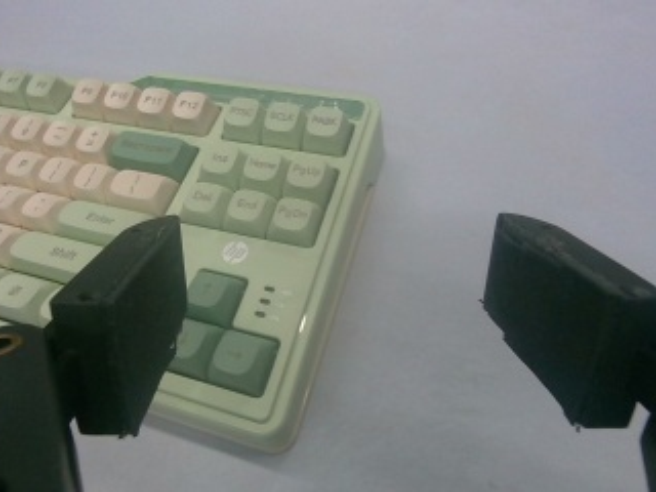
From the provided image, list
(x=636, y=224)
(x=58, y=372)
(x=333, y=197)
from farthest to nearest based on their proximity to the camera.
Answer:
(x=636, y=224) → (x=333, y=197) → (x=58, y=372)

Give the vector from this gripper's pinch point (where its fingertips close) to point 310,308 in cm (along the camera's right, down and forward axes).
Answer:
(-0.9, 1.5, 4.3)

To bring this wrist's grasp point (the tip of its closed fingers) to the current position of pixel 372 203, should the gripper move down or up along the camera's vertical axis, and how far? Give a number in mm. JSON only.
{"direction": "up", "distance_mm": 26}

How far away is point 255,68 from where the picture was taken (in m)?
0.28

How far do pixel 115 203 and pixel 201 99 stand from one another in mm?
61

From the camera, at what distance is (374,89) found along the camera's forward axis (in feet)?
0.86

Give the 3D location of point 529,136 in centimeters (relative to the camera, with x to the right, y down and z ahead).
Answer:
(10.3, -5.6, 23.3)

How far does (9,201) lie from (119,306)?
156mm

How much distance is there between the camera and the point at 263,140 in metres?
0.19

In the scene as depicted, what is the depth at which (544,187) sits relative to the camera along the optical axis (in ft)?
0.70

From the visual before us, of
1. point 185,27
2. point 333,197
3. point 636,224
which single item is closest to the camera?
point 333,197

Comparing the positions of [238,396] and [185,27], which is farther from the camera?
[185,27]

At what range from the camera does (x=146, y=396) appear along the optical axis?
79 mm

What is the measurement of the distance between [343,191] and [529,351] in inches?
4.14

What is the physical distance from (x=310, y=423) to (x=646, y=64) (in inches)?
10.63

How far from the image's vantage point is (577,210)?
20.6 centimetres

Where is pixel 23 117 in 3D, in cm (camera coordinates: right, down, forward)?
(-14.7, -6.2, 20.6)

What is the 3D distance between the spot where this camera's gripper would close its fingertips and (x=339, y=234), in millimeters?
59

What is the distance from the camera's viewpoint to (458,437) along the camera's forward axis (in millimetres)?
154

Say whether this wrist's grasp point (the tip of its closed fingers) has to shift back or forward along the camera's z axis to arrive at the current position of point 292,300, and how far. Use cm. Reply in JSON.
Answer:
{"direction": "forward", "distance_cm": 4.5}

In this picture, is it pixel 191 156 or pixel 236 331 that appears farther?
pixel 191 156

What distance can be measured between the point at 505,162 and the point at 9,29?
37.4cm

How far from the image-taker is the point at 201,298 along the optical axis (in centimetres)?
15.3

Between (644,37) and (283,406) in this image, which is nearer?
(283,406)

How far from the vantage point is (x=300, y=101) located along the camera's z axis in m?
0.21

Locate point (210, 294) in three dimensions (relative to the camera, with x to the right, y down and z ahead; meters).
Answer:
(-0.041, 0.017, 0.154)

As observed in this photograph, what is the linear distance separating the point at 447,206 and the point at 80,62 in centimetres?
26.7
